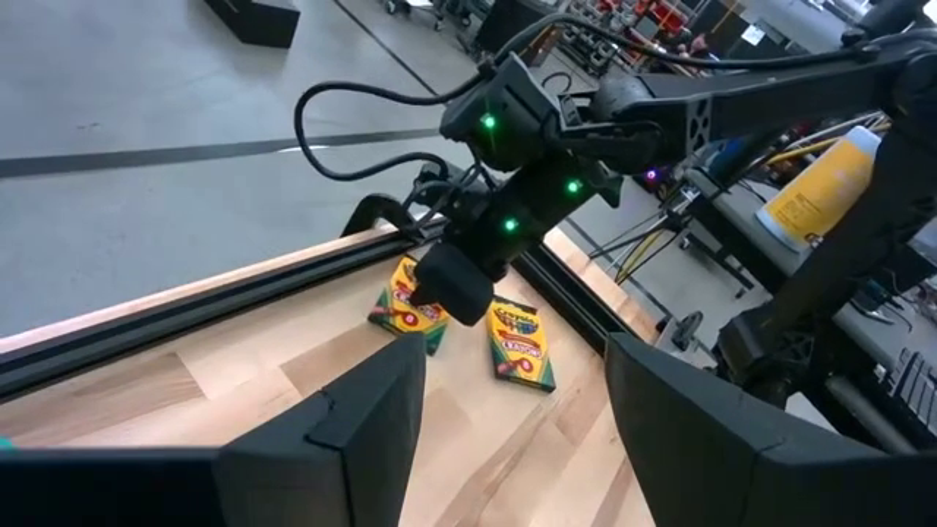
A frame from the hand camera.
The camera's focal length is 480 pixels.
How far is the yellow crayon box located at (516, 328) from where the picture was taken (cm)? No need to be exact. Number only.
52
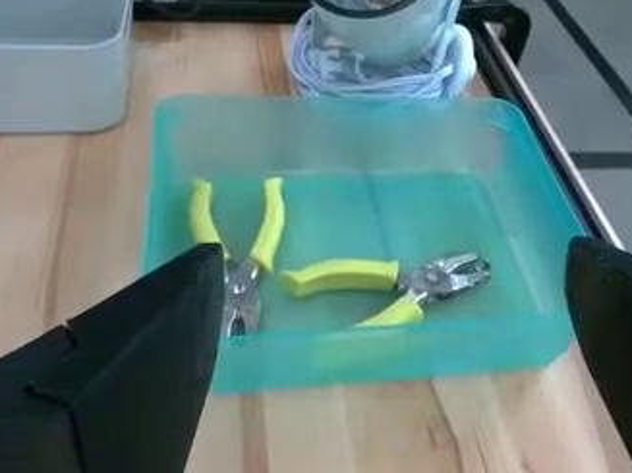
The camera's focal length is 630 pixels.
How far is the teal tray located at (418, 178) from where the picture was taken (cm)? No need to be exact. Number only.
48
